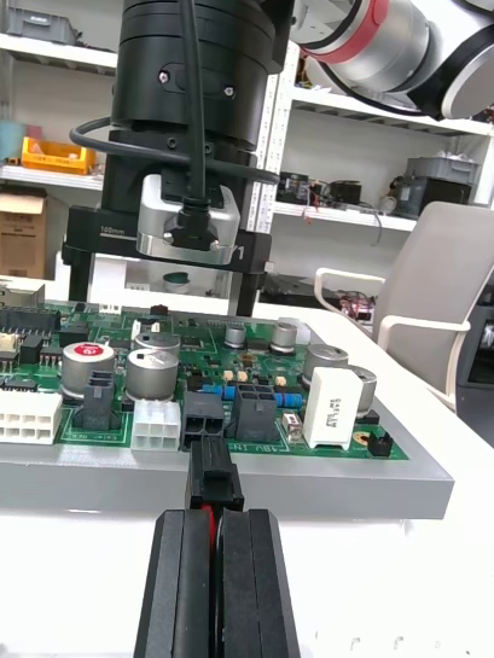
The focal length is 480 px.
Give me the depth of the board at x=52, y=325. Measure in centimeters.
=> around 22.2 cm
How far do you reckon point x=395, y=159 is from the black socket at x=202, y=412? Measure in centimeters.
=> around 296.2 cm
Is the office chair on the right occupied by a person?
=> No, it's empty.
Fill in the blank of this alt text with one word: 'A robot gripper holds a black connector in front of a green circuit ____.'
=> board
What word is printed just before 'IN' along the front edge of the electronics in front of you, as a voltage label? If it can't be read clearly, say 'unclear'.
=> unclear
